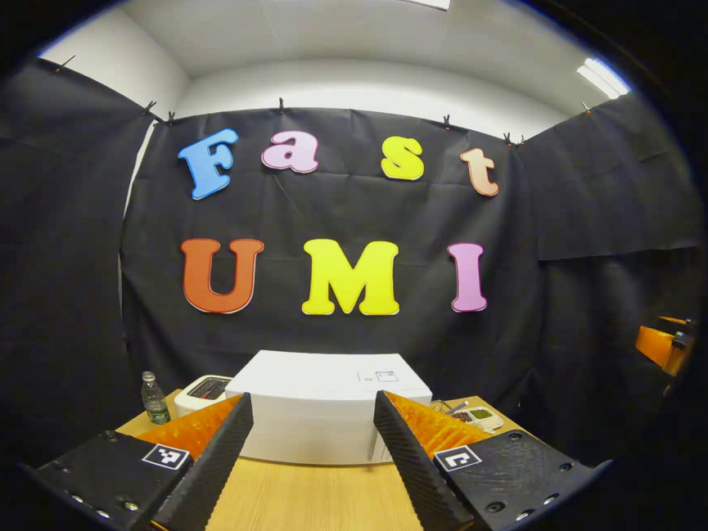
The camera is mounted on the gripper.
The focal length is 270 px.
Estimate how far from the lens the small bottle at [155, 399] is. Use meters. approximately 0.374 m
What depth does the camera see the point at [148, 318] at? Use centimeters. approximately 68.5 cm
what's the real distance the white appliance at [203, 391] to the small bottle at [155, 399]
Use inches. approximately 5.0 in
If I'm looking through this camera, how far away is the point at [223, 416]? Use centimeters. approximately 9.9 cm
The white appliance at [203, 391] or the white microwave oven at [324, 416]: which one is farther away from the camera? the white appliance
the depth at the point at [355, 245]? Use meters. approximately 0.889 m
